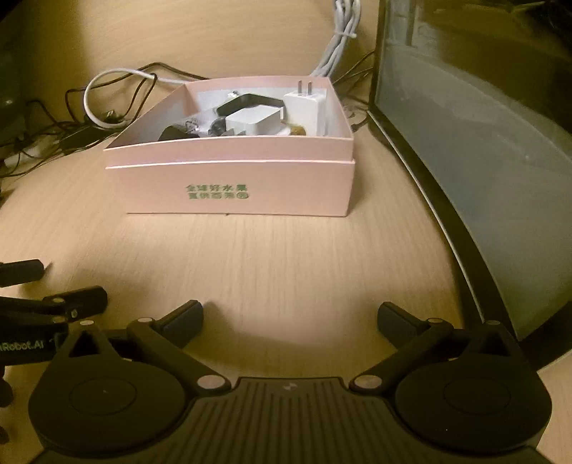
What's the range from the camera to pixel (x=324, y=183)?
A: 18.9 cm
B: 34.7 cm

A: 18.9 cm

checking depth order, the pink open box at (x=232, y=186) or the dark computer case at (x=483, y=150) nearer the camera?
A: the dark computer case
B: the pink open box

A: the dark computer case

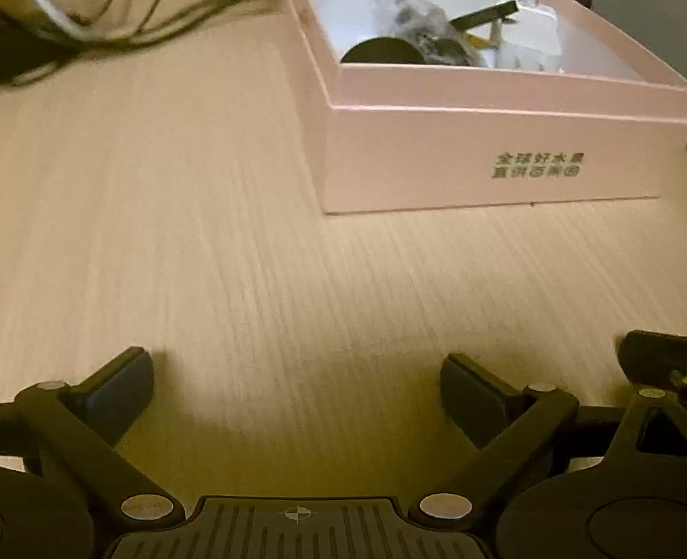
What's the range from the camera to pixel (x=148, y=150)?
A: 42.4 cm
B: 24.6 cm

B: 24.6 cm

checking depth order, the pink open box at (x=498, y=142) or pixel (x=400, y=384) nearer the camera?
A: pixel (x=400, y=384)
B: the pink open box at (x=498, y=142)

A: pixel (x=400, y=384)

